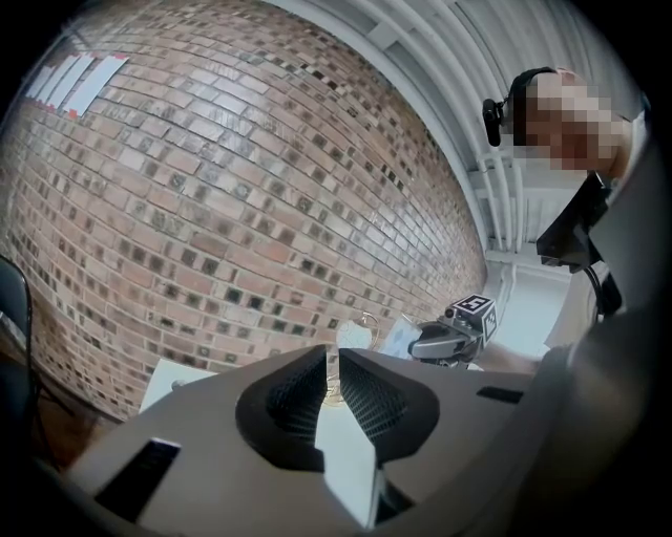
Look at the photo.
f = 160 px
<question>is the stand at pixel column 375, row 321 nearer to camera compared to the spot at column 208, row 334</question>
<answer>No.</answer>
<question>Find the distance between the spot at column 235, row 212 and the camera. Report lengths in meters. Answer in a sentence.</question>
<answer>The range from the camera to the spot at column 235, row 212 is 0.419 meters.</answer>
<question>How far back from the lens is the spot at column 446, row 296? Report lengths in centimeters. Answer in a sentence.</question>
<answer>The distance from the camera to the spot at column 446, row 296 is 127.7 centimeters.</answer>
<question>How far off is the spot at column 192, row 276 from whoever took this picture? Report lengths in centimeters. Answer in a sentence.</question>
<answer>From where the picture was taken, the spot at column 192, row 276 is about 38.6 centimeters away.</answer>
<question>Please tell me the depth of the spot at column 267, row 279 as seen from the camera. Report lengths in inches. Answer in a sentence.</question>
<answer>From the viewpoint of this photo, the spot at column 267, row 279 is 19.7 inches away.</answer>
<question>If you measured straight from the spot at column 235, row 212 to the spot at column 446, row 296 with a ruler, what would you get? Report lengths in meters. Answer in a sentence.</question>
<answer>The Euclidean distance from the spot at column 235, row 212 to the spot at column 446, row 296 measures 1.664 meters.</answer>
